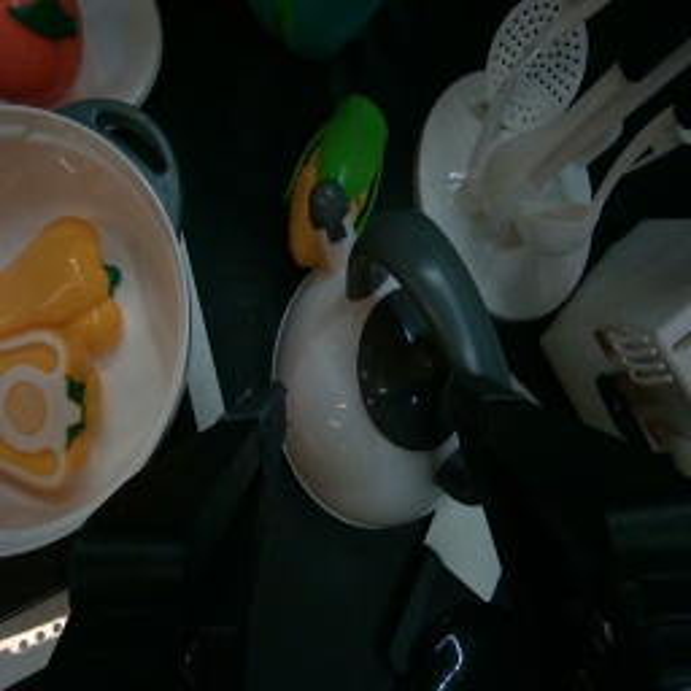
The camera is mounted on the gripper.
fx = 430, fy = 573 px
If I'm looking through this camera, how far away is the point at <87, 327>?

It's roughly 164 mm from the lens.

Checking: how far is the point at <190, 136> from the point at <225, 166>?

approx 21 mm

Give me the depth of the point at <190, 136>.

Its depth is about 221 mm.

